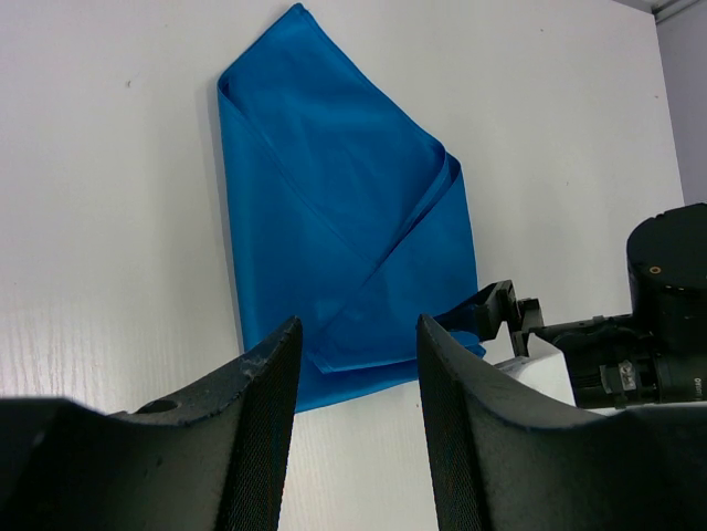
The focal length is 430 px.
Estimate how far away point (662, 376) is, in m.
0.23
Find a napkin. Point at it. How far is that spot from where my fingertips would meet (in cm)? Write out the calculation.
Where the fingertips would meet: at (351, 324), depth ≈ 14.9 cm
Napkin: at (331, 209), depth ≈ 37.7 cm
Forward = object depth - fingertip depth = 37.7 - 14.9 = 22.8 cm
Right of the fingertips ≈ -2.0 cm
Down from the fingertips ≈ -7.2 cm
Total distance = √(forward² + right² + down²) = √(22.8² + (-2.0)² + (-7.2)²) = 24.0 cm
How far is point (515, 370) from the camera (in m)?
0.22
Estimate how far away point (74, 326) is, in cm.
28.2
